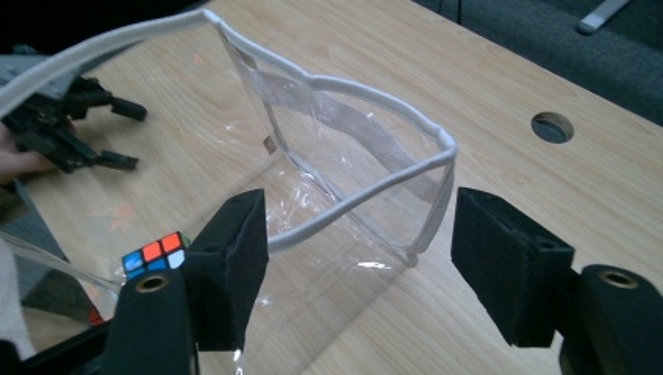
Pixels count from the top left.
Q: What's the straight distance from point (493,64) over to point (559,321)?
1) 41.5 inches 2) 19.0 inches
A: 2
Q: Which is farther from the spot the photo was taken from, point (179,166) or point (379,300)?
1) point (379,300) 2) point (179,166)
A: 2
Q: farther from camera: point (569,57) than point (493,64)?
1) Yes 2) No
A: 1
